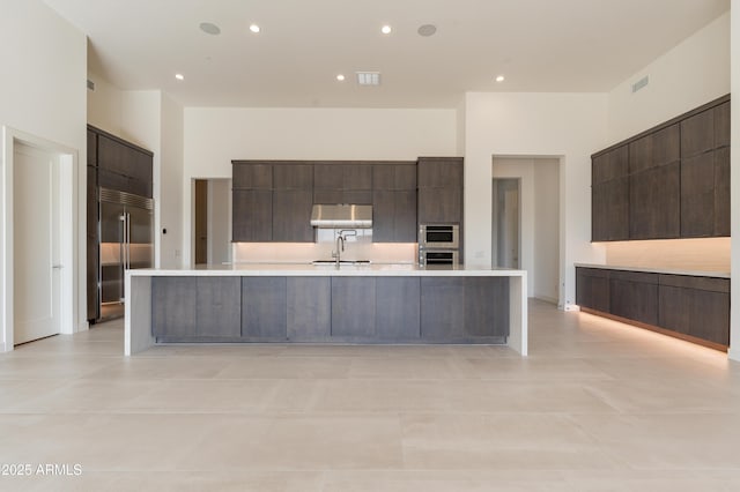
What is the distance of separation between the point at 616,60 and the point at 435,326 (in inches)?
189

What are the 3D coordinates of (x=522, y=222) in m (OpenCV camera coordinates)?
(3.33, -0.52, 8.52)

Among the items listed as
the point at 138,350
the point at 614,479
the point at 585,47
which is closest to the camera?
the point at 614,479

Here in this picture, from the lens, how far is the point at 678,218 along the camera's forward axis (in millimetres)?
4730

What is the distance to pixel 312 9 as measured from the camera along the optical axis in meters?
4.43

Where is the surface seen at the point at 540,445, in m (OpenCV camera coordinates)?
(0.90, 1.05, 2.05)

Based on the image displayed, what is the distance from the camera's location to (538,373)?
326cm

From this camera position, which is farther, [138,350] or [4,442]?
[138,350]

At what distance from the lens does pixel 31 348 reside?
4098 mm

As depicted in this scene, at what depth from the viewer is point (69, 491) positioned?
1.66 m

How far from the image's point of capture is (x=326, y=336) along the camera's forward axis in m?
4.14

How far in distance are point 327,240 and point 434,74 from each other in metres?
3.43

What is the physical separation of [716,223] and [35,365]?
682cm

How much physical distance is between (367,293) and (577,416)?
2.24m

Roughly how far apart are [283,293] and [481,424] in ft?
8.11

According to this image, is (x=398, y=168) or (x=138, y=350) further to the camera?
(x=398, y=168)

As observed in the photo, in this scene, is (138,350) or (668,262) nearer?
(138,350)

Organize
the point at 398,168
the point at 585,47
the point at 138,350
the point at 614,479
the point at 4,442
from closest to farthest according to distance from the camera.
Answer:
the point at 614,479, the point at 4,442, the point at 138,350, the point at 585,47, the point at 398,168

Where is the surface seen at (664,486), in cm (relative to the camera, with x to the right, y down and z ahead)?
(128, 105, 170)

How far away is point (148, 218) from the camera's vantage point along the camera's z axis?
6.53 metres

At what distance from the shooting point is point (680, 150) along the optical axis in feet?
15.3

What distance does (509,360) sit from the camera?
142 inches

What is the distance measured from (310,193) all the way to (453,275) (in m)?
3.89
